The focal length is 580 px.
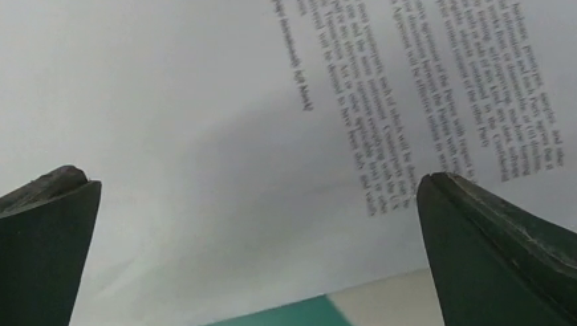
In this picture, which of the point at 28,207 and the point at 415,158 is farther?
the point at 415,158

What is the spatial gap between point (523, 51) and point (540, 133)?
0.104 feet

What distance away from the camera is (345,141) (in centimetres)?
22.2

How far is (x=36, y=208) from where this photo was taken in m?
0.112

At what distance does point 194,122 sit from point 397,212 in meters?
0.085

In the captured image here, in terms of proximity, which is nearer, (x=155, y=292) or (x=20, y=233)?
(x=20, y=233)

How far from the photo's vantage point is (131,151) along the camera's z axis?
0.733ft

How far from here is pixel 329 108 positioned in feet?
0.725

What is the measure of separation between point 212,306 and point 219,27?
0.108 meters

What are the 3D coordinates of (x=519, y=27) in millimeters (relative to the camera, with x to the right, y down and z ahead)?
(87, -52, 217)

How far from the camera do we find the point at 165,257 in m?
0.227

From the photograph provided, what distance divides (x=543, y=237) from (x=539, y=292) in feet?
0.038

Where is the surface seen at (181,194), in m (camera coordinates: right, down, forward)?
(-0.042, 0.012, 0.224)

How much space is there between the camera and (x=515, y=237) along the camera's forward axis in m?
0.098

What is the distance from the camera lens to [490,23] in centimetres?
21.8

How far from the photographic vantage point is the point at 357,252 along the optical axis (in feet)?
0.739

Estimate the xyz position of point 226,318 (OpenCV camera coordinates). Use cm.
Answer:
(-2.4, 6.0, 22.8)

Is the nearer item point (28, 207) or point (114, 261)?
point (28, 207)

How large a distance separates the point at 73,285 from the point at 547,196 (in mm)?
172

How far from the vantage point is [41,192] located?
0.120m

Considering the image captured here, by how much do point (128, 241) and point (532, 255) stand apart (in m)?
0.169
